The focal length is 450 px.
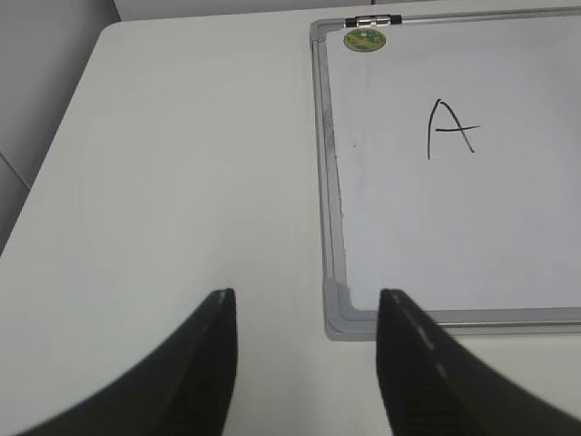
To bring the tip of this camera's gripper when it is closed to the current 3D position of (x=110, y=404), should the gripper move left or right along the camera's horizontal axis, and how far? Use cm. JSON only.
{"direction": "left", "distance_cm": 3.0}

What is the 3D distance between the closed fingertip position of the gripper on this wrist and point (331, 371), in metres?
0.23

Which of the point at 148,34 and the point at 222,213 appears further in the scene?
the point at 148,34

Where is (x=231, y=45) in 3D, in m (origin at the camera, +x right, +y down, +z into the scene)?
(-0.080, -0.210, 0.599)

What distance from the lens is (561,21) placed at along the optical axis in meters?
0.59

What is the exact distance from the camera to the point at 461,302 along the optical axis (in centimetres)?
35.7

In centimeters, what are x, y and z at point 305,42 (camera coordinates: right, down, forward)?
(2.0, -21.4, 59.6)

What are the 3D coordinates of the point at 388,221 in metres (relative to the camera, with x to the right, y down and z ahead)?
(0.089, 0.016, 0.409)

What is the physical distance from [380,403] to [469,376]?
0.27 meters

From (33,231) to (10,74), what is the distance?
207mm

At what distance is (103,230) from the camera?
0.42 m

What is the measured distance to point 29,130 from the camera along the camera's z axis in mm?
534

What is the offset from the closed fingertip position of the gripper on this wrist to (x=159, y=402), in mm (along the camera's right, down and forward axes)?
(-23, -4, -50)

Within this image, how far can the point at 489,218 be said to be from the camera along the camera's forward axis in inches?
15.95

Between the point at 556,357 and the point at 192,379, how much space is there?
0.34m

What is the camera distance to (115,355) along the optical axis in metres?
0.35

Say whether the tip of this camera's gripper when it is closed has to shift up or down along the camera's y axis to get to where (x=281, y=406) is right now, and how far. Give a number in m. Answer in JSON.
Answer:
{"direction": "down", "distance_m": 0.109}

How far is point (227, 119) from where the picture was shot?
51.0cm

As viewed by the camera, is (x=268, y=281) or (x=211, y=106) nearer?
(x=268, y=281)

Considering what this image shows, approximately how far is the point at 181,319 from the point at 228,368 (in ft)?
0.89

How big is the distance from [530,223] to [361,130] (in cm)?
18.7

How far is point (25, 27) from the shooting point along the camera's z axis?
544mm

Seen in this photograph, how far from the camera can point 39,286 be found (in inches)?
15.33

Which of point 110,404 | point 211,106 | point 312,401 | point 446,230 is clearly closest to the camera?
point 110,404

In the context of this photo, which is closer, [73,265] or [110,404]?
[110,404]

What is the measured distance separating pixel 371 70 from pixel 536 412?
0.52 metres

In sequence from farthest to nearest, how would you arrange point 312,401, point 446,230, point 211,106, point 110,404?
1. point 211,106
2. point 446,230
3. point 312,401
4. point 110,404
